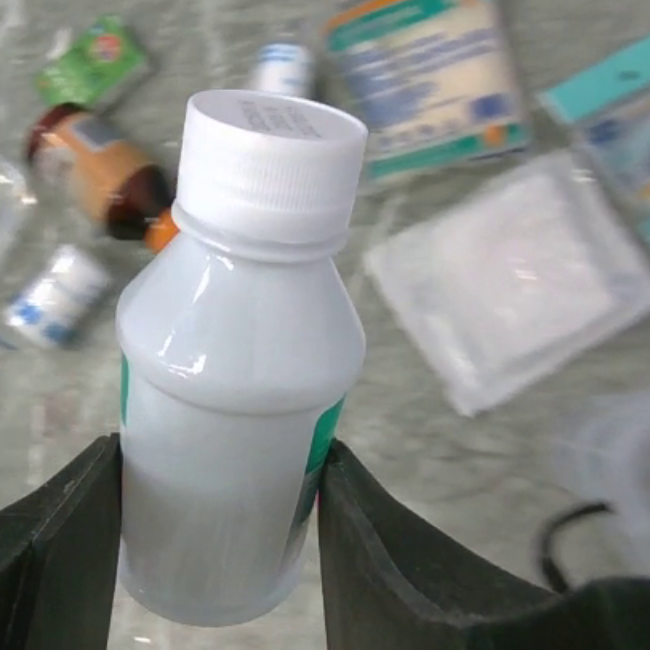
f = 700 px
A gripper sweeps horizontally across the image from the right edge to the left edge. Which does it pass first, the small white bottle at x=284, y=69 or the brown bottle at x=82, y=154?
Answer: the small white bottle
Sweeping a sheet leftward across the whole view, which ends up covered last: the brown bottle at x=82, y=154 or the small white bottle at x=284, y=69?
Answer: the brown bottle
